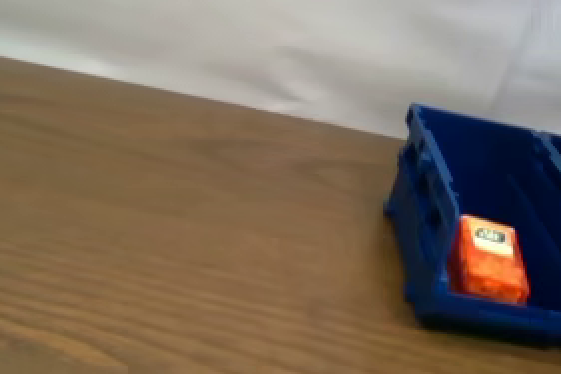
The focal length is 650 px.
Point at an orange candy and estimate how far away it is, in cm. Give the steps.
Pixel: (488, 271)
Edge pixels: (454, 251), (524, 267)
Size in the image = √((524 − 454)² + (267 − 251)²) = 72 px
Physical size ≈ 4.2 cm
Depth = focal length × physical size ÷ size in the image = 650 × 4.2 ÷ 72 = 37.9 cm
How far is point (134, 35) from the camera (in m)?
0.591
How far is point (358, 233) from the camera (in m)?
0.467
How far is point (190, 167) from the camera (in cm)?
50.3
